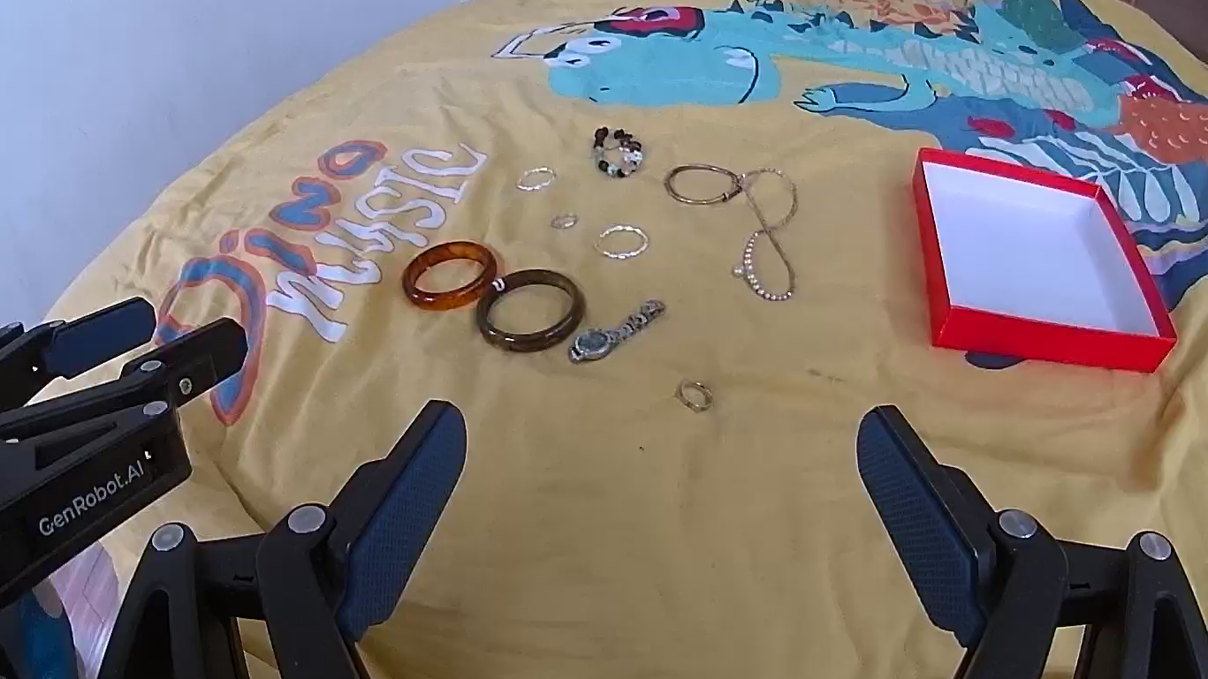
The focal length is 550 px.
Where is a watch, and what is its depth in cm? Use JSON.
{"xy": [597, 342], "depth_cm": 34.6}
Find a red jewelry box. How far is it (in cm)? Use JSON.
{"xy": [1035, 269], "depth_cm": 37.4}
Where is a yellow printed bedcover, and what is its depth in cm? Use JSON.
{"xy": [651, 600], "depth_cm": 21.5}
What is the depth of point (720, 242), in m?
0.425
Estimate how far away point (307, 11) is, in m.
1.436
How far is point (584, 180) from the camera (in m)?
0.506
